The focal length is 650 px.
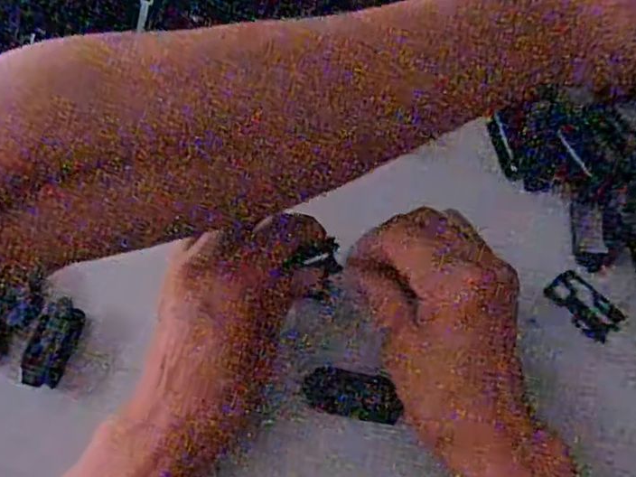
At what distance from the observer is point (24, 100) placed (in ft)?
0.78

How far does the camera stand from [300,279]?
332 millimetres

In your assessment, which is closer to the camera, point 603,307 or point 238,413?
point 238,413

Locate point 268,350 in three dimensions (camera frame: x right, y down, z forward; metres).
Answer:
(-0.025, 0.057, 0.328)

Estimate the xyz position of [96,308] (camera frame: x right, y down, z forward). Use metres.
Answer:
(-0.130, 0.041, 0.375)

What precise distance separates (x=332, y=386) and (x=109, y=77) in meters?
0.19

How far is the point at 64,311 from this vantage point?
1.209ft

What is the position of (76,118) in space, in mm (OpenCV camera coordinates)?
(-97, -48, 257)

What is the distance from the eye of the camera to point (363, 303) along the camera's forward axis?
13.41 inches

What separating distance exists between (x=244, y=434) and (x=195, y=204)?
11.9 centimetres

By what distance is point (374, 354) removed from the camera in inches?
13.52

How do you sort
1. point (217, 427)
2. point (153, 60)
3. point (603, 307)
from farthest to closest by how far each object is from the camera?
point (603, 307)
point (217, 427)
point (153, 60)

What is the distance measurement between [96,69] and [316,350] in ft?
0.57

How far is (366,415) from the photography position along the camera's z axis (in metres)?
0.34

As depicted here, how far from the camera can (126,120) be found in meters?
0.27

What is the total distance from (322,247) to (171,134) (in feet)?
0.32

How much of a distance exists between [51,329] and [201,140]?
15.9 centimetres

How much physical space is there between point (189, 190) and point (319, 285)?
86mm

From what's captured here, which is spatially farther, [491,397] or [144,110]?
[491,397]

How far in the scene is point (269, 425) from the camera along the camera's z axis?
0.33 meters

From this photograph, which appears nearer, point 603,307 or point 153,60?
point 153,60

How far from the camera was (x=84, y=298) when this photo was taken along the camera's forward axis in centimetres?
37.2

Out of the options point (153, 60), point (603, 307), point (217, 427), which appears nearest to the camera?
point (153, 60)
